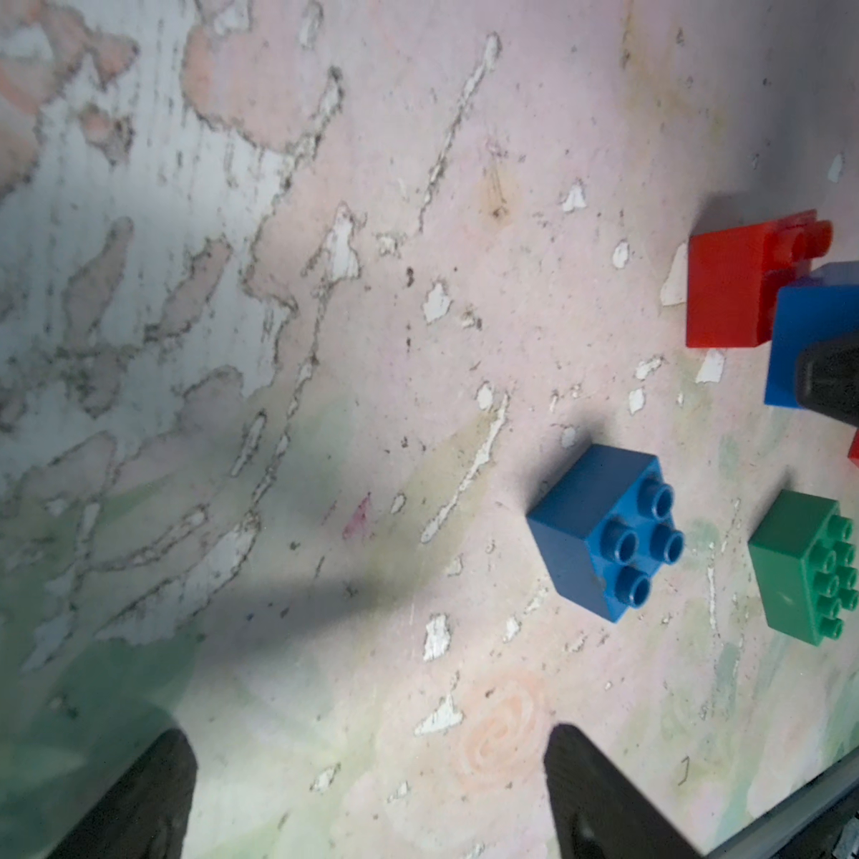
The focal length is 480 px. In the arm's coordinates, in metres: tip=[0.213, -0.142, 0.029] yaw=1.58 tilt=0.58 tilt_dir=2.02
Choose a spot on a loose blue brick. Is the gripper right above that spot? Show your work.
Loose blue brick: pixel (600, 532)
Going straight down, the gripper lands at: (330, 681)
Offset right in the image ≈ 0.065 m
Offset up in the image ≈ 0.026 m
Image right, in the arm's axes = (cos(yaw), sin(yaw)) = (cos(1.58), sin(1.58)) = (-0.009, 1.000)
Image up, in the arm's axes = (-sin(yaw), cos(yaw)) = (-1.000, -0.009)
Move = offset right × image right + offset up × image up = 0.065 × (-0.009, 1.000) + 0.026 × (-1.000, -0.009) = (-0.027, 0.065) m
Goal = tip + move = (0.213, -0.142) + (-0.027, 0.065) = (0.186, -0.077) m
Distance to move = √((-0.027)² + 0.065²) = 0.070 m
Lined up (within 0.02 m)? 0.070 ≥ 0.02, so no
